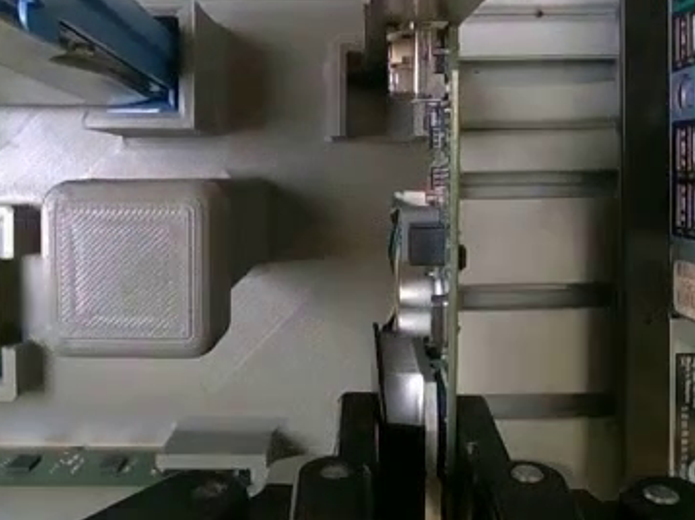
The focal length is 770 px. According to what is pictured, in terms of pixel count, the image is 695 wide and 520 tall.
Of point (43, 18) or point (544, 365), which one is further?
point (544, 365)

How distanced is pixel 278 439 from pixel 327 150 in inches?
4.06

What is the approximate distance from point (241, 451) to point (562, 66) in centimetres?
17.2

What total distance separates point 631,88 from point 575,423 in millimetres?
121

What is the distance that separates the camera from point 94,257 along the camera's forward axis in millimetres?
125

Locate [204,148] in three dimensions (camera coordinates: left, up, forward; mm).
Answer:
(50, 39, 265)

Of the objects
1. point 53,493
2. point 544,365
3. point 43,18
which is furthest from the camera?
point 544,365

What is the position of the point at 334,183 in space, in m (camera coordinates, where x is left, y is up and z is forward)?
(0.004, 0.027, 0.267)

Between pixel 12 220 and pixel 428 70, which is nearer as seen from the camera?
pixel 428 70

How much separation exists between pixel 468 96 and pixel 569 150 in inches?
1.61

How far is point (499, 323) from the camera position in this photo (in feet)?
0.910

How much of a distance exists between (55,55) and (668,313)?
20.3cm

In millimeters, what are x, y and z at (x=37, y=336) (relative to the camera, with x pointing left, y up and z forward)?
(109, -27, 273)

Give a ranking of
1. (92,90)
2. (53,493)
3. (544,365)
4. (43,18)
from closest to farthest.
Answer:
(43,18) → (92,90) → (53,493) → (544,365)

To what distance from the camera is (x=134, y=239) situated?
124 mm

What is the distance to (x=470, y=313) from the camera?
0.277 m

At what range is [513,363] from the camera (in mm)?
279

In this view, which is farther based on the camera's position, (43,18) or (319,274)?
(319,274)

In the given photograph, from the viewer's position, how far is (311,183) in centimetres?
26.7

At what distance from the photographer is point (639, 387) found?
0.848 feet

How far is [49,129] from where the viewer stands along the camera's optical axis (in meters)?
0.264

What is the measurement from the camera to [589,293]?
0.903 ft

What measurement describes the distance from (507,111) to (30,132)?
0.168 meters
